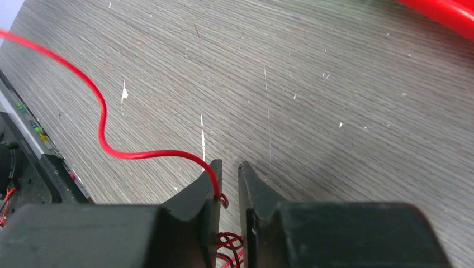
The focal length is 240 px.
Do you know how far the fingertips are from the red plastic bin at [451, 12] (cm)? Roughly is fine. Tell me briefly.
The red plastic bin lies roughly 13cm from the fingertips.
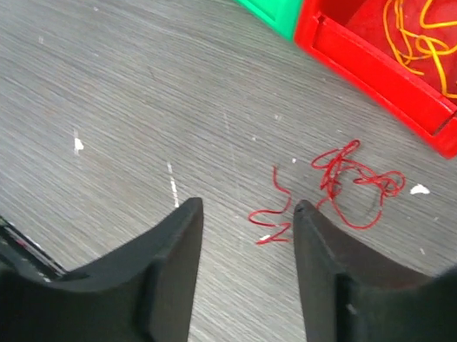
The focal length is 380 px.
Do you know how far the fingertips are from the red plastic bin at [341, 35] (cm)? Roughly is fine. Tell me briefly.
The red plastic bin lies roughly 12cm from the fingertips.
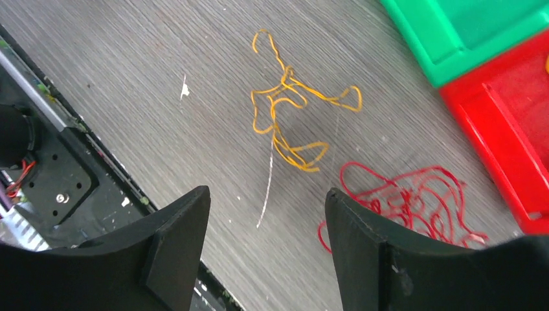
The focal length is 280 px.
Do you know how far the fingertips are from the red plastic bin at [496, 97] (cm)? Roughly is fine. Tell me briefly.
The red plastic bin lies roughly 16cm from the fingertips.
